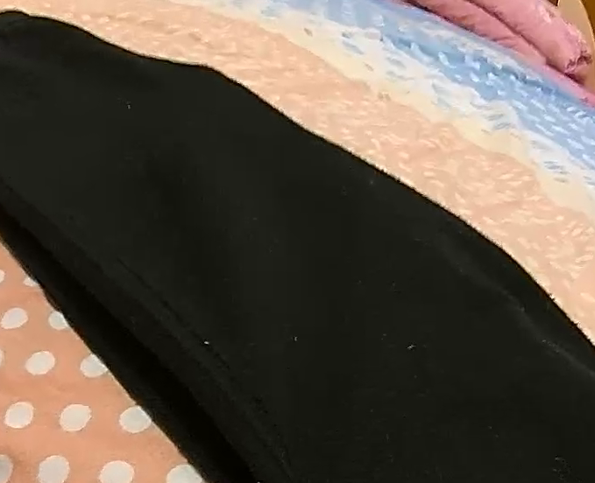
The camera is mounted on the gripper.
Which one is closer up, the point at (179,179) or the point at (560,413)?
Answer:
point at (560,413)
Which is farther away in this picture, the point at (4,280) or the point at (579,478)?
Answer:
point at (4,280)
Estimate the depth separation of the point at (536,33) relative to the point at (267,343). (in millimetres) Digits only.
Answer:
1243
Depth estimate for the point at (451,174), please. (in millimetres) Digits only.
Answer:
363
